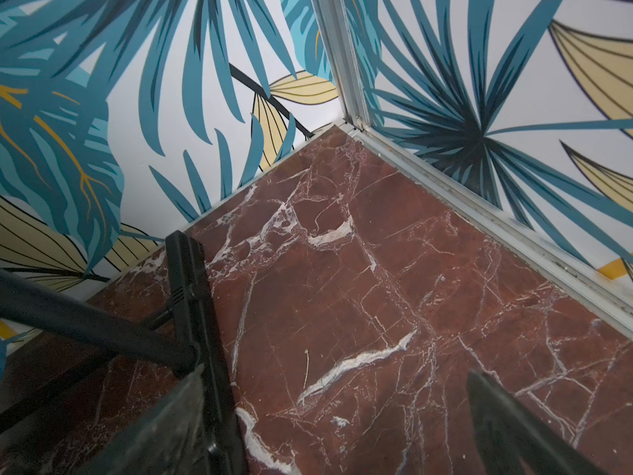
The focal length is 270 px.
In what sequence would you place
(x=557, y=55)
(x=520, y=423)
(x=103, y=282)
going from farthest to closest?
(x=103, y=282)
(x=557, y=55)
(x=520, y=423)

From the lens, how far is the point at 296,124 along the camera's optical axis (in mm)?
495

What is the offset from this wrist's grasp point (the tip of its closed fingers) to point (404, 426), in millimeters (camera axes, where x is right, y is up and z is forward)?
(67, -98, 125)

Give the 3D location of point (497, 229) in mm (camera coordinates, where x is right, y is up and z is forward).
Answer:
(206, 9, 288)

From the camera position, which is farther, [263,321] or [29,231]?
[29,231]

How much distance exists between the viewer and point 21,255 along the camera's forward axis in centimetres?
42.0

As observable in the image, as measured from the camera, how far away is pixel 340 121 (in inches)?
20.29

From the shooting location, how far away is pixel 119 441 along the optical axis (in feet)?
0.227

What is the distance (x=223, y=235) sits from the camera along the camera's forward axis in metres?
0.428

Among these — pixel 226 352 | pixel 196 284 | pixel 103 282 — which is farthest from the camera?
pixel 103 282

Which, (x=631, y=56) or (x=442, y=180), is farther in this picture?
(x=442, y=180)

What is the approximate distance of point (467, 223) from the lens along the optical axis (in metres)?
0.296

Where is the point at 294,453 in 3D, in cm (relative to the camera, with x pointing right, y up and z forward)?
(-1.9, -17.8, 24.0)

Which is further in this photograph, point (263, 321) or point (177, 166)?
point (177, 166)

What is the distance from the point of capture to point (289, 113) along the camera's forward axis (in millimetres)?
479

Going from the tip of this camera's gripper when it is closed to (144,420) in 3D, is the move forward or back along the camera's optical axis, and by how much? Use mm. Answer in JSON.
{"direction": "back", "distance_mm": 20}

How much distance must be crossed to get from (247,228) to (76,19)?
0.288 meters

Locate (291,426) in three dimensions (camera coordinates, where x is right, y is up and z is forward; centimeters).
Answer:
(-2.3, -16.4, 25.2)

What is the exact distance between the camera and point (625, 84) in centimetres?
16.5

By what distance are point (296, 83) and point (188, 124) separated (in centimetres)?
18.5

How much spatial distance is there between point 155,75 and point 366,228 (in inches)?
13.41

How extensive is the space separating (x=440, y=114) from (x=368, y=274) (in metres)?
0.218

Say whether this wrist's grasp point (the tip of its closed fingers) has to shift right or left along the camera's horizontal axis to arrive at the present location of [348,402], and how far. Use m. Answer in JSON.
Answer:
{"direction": "right", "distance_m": 0.023}

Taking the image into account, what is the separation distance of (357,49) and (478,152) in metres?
0.249

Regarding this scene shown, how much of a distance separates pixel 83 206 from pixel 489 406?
531mm

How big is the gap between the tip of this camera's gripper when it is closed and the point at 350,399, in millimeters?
177

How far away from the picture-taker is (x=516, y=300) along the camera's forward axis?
0.239 metres
